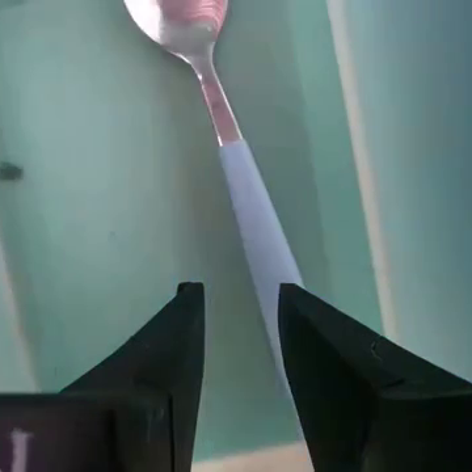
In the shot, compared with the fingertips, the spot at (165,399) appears lower.
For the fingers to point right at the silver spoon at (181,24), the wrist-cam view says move up.
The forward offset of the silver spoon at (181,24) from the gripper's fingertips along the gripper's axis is 40 millimeters.
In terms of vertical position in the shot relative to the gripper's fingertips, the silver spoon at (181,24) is further up.
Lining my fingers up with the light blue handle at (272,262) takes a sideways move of 9 millimeters right.
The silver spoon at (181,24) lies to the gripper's left.
